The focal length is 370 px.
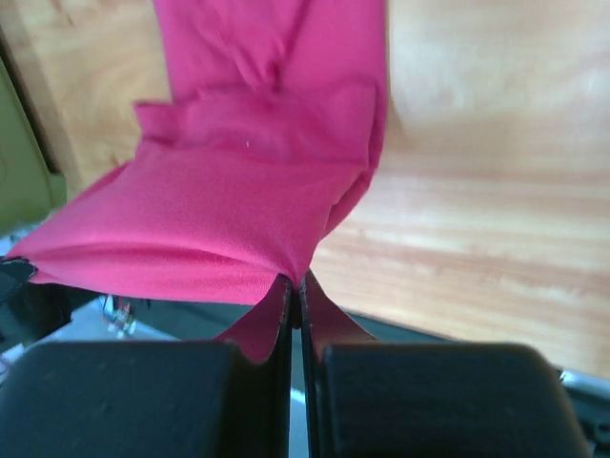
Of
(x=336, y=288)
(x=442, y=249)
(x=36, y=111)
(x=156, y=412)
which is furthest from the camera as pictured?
(x=36, y=111)

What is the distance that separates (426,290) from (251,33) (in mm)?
218

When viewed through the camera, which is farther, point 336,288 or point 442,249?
point 336,288

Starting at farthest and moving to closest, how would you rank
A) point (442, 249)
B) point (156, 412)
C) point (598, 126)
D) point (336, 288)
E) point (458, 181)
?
1. point (336, 288)
2. point (442, 249)
3. point (458, 181)
4. point (598, 126)
5. point (156, 412)

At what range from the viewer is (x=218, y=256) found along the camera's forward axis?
161mm

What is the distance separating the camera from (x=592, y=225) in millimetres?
198

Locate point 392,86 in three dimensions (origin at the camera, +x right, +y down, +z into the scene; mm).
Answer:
(56, -87, 226)

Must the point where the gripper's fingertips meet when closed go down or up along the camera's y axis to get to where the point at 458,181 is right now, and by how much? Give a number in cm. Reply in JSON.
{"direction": "up", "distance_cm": 4.8}

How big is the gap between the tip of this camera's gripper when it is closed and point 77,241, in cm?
13.1

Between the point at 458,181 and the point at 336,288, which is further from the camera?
the point at 336,288

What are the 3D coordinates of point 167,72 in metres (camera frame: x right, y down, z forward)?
(-0.117, -0.136, 0.320)

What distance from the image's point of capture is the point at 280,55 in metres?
0.248

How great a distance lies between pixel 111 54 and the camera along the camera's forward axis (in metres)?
0.350

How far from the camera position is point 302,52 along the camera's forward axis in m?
0.243

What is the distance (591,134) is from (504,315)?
0.400 ft

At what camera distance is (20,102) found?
1.497 ft

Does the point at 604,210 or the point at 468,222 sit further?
the point at 468,222

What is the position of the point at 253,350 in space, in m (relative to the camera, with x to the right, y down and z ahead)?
(-0.009, 0.024, 0.071)

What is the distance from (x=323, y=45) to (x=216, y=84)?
0.094 meters

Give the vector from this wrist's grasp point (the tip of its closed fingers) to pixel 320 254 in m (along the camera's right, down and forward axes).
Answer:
(0.018, 0.002, 0.159)

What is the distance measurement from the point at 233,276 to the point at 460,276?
0.542 ft

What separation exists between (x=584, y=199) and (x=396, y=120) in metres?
0.112

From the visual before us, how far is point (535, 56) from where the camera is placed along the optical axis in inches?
7.23

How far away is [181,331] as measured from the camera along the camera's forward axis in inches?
17.89

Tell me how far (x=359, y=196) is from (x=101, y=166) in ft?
1.099

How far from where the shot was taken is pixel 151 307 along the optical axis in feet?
1.597

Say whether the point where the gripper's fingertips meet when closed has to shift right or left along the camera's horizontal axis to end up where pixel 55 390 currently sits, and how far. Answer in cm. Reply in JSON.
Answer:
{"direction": "left", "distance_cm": 2.0}
